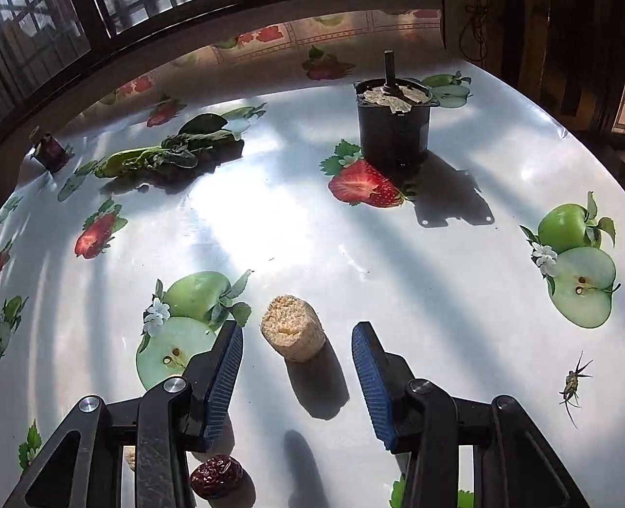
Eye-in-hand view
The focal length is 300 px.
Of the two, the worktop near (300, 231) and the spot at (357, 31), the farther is the spot at (357, 31).
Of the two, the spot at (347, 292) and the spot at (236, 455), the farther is the spot at (347, 292).
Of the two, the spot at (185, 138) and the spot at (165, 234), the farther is the spot at (185, 138).
